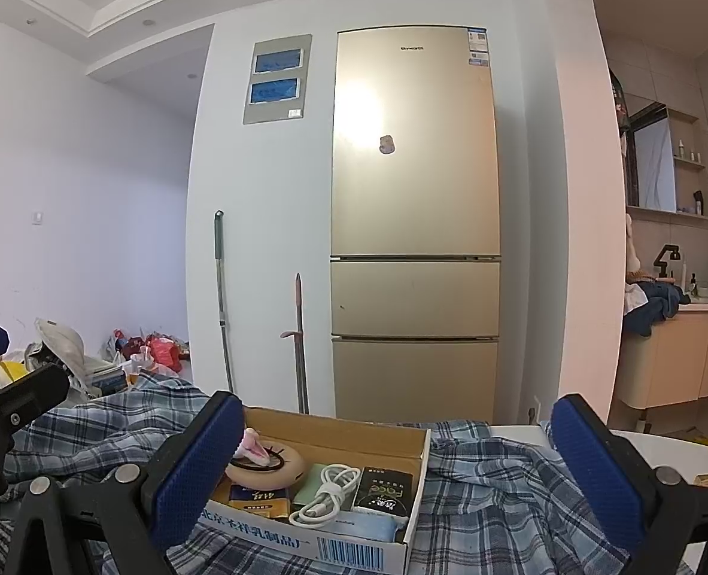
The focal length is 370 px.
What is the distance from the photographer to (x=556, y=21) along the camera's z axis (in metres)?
0.992

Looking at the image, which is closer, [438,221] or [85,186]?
[438,221]

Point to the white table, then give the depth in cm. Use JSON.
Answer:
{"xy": [661, 455], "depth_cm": 29.8}

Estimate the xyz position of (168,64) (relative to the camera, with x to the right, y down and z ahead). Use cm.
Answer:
(-147.8, -169.0, 218.4)

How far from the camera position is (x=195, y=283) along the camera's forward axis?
1823 millimetres

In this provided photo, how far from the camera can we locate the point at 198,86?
2668 mm

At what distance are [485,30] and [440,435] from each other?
4.163ft

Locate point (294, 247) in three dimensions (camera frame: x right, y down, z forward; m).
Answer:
(-0.282, -0.187, 1.708)

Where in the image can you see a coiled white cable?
[325, 500]

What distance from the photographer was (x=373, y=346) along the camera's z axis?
3.745 feet

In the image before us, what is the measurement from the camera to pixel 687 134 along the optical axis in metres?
1.243

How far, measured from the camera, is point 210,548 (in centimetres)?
22.7

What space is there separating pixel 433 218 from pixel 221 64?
1593mm

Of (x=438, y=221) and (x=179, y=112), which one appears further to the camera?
(x=179, y=112)

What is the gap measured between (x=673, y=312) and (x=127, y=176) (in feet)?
12.474

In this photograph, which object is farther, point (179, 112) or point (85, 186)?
point (179, 112)

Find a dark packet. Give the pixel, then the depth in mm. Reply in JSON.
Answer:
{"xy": [383, 488], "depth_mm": 293}

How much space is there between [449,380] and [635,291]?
2.509ft

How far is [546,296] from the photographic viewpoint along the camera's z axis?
1.289m

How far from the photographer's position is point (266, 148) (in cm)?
170.1
